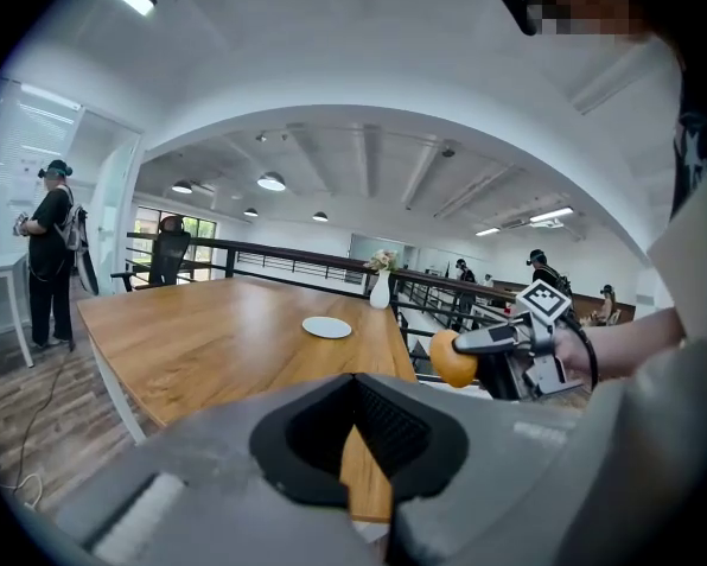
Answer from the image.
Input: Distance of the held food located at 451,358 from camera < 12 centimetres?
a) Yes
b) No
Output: b) No
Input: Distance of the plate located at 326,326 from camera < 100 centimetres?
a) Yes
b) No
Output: a) Yes
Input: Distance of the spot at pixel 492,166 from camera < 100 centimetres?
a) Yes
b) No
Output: b) No
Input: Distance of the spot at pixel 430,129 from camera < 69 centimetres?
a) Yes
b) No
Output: b) No
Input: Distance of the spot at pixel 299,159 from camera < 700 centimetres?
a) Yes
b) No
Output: a) Yes
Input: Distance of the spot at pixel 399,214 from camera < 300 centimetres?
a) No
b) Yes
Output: a) No
